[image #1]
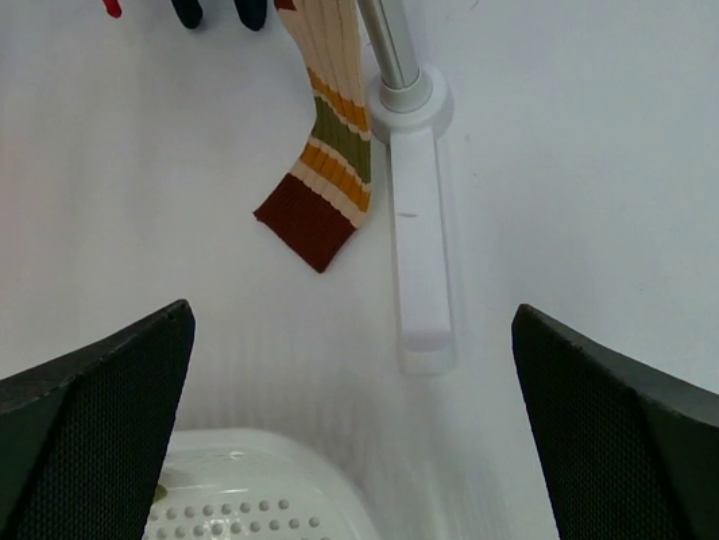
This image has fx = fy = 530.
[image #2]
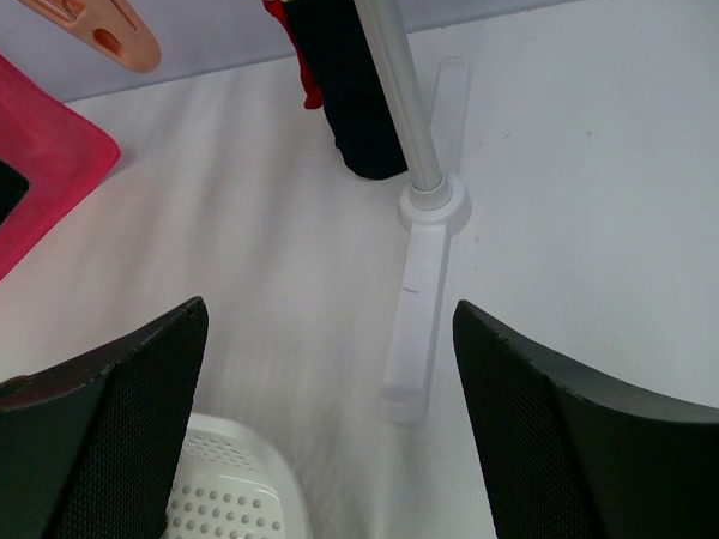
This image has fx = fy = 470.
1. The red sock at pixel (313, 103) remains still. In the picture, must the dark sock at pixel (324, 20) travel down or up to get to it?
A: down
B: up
A
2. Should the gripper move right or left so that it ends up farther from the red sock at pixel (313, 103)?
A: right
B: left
A
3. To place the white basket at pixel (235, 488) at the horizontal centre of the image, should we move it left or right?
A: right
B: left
A
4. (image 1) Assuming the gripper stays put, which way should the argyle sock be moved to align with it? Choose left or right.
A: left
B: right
B
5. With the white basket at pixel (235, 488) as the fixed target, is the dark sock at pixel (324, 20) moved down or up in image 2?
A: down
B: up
A
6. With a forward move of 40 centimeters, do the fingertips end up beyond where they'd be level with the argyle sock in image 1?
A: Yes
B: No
A
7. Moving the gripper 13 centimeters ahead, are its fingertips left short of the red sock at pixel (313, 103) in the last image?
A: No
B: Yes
B
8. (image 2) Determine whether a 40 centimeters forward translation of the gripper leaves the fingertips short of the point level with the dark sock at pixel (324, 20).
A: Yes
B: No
B
